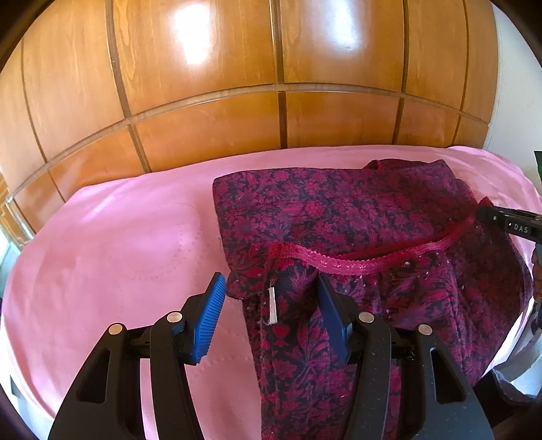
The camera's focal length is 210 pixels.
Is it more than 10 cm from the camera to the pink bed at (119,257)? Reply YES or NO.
YES
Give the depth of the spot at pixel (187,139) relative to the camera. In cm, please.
47.4 cm
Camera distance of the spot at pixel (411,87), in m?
0.432 m
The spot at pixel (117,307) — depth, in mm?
200 mm
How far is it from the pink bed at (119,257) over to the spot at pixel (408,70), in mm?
834 mm
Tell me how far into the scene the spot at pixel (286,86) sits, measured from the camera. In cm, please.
42.5 cm
